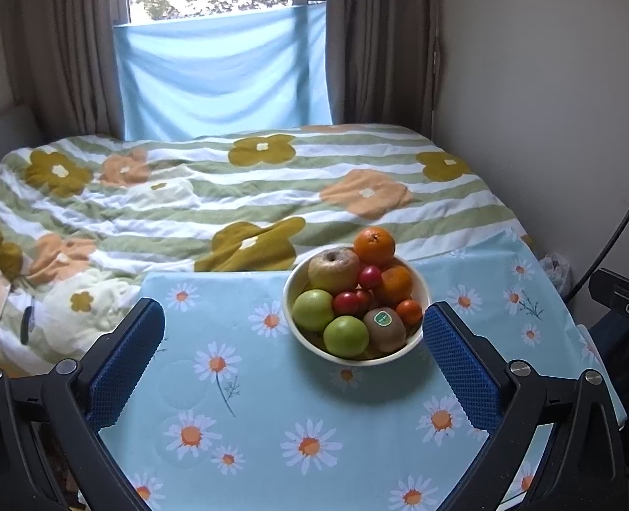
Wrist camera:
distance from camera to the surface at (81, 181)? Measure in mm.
931 millimeters
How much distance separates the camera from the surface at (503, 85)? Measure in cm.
87.9 centimeters
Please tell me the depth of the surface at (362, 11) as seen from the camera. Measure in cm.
107.4 centimeters
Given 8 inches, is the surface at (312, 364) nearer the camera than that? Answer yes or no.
no
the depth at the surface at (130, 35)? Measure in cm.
101.6 centimeters
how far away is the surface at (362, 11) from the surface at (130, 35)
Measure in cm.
115.7 centimeters
